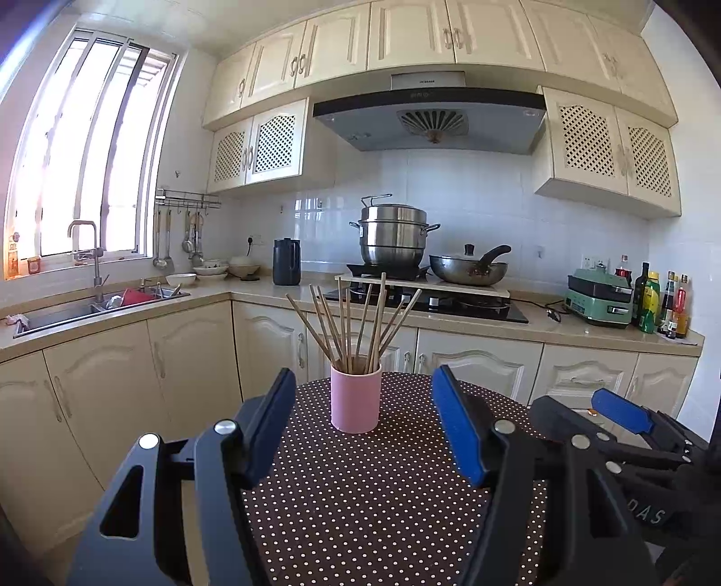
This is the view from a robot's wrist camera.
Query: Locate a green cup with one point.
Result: Can't see any green cup.
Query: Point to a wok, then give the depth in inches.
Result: (469,268), 35.8 in
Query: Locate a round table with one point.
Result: (361,505)
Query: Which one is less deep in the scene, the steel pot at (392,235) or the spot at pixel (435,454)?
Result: The spot at pixel (435,454).
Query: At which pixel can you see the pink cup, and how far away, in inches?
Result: (356,398), 15.9 in
